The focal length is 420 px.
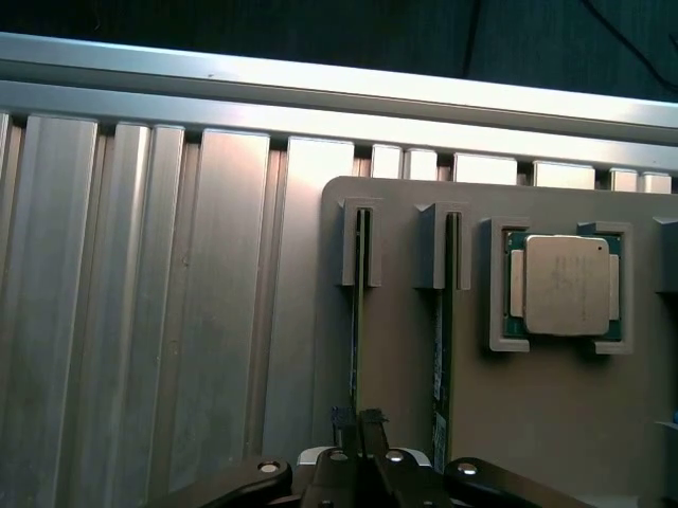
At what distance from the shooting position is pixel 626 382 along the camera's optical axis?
191 millimetres

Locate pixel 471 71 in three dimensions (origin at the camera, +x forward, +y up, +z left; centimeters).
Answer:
(111.3, 50.4, -35.9)

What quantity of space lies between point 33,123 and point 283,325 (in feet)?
0.484

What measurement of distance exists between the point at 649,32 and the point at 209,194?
58.86 inches

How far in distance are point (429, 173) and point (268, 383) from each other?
0.404 ft

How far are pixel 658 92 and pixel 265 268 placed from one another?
4.663 feet

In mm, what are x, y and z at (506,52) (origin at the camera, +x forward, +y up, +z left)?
(1126, 564, -460)

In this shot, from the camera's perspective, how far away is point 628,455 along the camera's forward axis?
7.44 inches

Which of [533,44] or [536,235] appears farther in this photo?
[533,44]

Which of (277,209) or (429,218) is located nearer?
(429,218)

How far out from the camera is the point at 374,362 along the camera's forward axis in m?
0.184

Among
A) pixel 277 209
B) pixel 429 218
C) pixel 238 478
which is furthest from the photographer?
pixel 277 209

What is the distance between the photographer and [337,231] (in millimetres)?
187

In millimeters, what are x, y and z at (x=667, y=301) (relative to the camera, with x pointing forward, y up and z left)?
(195, -20, -156)

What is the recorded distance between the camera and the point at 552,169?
203mm

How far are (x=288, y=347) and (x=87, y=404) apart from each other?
9.3 centimetres

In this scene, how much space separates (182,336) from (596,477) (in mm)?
199

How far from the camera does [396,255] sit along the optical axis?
18.8 cm

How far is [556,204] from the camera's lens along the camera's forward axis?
0.195 metres

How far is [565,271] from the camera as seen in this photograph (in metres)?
0.177

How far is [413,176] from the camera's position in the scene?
199 millimetres

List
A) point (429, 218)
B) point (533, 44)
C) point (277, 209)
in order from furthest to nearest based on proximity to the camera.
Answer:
point (533, 44)
point (277, 209)
point (429, 218)
